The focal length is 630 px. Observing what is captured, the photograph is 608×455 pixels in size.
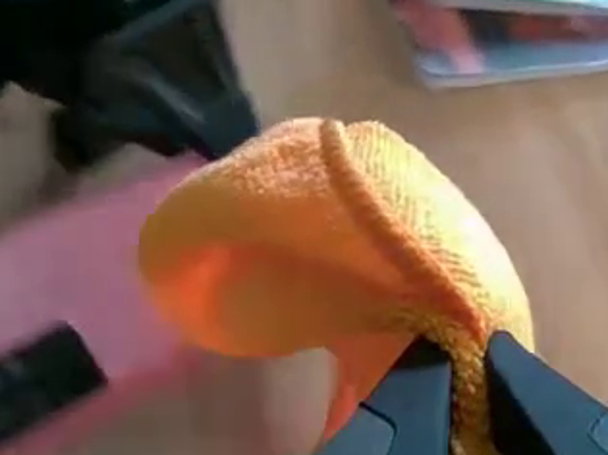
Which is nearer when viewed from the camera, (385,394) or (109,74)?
(385,394)

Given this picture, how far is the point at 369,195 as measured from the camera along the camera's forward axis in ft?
0.342

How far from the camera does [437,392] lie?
0.076 meters

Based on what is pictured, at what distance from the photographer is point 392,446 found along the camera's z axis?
6.4 cm

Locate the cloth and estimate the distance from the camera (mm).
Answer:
(454, 334), 94 mm

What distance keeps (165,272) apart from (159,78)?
0.125 meters

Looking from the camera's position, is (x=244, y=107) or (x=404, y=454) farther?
(x=244, y=107)

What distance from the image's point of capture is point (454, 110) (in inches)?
14.67

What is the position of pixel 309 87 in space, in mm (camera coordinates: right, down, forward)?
(5, -82, 373)

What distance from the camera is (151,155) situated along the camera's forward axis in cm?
34.4

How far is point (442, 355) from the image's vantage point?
3.49 inches

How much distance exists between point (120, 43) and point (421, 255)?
173mm

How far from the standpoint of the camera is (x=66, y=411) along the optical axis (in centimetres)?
27.7

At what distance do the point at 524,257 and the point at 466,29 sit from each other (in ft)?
0.535

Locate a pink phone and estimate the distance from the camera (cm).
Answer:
[33, 349], 29.0 cm

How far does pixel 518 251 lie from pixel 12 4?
247 mm

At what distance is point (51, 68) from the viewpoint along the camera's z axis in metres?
0.253

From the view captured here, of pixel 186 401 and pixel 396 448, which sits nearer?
pixel 396 448

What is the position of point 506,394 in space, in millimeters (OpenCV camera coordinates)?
(26, 21, 75)
